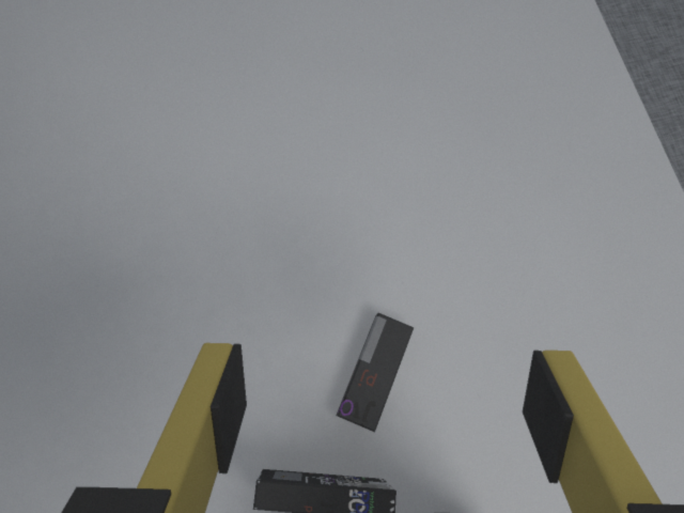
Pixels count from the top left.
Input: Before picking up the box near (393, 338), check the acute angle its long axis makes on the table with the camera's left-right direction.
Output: 68 degrees
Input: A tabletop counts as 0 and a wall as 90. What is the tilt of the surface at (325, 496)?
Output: 0 degrees
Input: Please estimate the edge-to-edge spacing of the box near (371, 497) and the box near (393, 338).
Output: 21mm
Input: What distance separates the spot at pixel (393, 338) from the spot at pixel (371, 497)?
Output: 73mm
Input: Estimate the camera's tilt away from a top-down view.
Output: 15 degrees
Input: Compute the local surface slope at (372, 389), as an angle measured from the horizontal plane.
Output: 0 degrees
